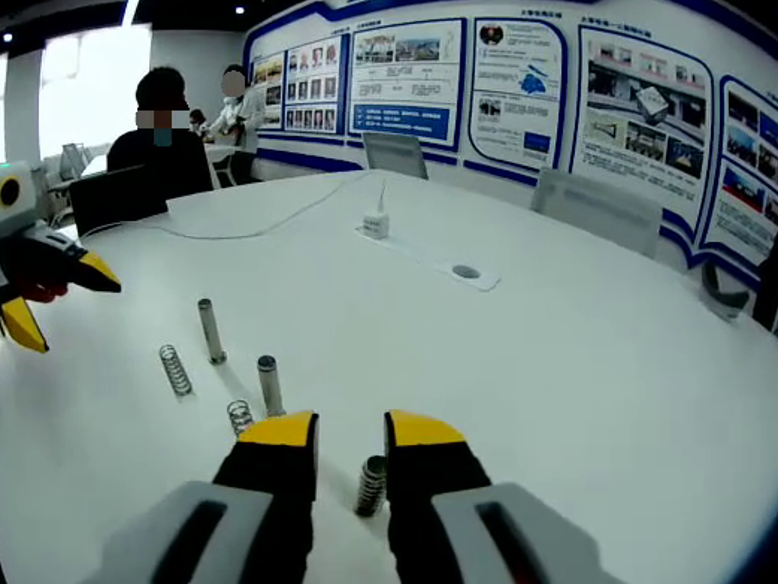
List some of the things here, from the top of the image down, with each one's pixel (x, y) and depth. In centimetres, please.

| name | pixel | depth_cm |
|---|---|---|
| blue white display board | [268, 72] | 361.5 |
| blue white display board | [406, 78] | 221.4 |
| blue white display board | [518, 79] | 158.9 |
| blue white display board | [314, 90] | 304.8 |
| gray office chair | [400, 154] | 165.3 |
| gray office chair | [236, 168] | 228.1 |
| black laptop | [102, 200] | 48.5 |
| gray office chair | [614, 214] | 66.4 |
| white glue bottle | [375, 224] | 50.2 |
| metal pin | [217, 356] | 23.9 |
| metal pin | [268, 369] | 16.8 |
| metal spring | [181, 383] | 21.0 |
| metal spring | [239, 412] | 19.8 |
| metal spring | [374, 472] | 11.2 |

